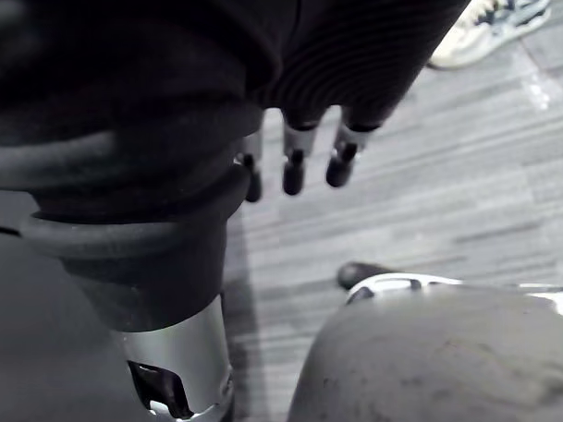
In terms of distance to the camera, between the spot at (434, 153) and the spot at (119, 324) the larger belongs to the spot at (434, 153).
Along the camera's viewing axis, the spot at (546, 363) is 10 cm out.
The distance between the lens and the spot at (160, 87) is 4 cm.
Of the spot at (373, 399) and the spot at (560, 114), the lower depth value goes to the spot at (373, 399).
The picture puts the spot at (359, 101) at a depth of 9 cm.
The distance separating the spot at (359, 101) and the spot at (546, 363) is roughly 11 cm.
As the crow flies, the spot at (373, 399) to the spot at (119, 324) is 8 cm.
